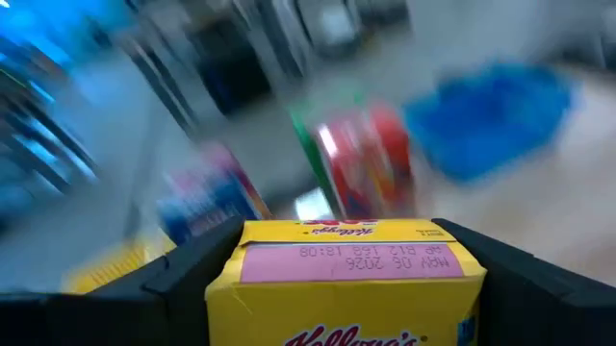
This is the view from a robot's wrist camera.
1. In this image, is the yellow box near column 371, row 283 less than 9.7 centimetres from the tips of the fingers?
Yes
